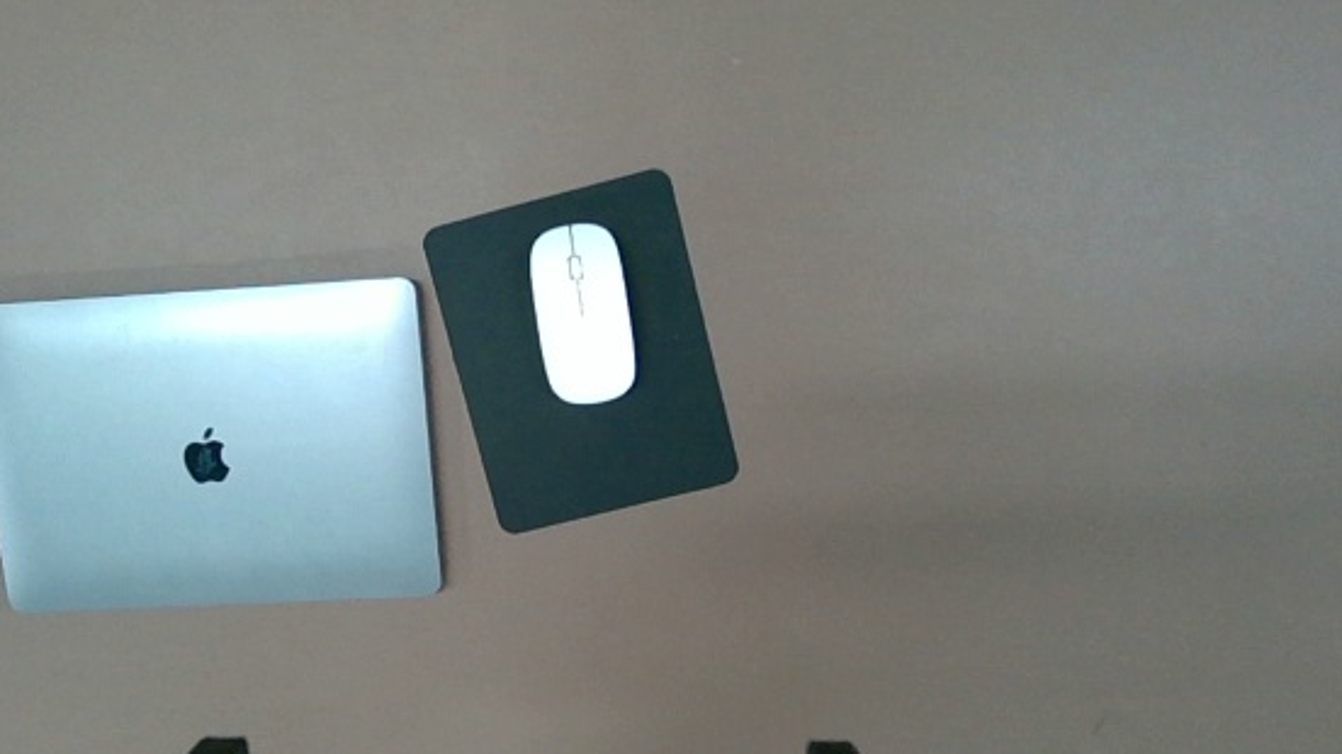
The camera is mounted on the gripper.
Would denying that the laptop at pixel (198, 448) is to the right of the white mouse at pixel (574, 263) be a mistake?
no

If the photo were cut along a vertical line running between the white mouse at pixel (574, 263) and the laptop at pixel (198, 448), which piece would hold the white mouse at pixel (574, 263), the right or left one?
right

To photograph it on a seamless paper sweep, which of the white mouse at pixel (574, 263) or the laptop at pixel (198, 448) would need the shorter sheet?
the white mouse

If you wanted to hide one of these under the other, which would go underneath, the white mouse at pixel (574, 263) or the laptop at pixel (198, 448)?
the white mouse

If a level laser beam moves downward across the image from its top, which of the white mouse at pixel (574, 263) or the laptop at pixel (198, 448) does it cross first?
the white mouse

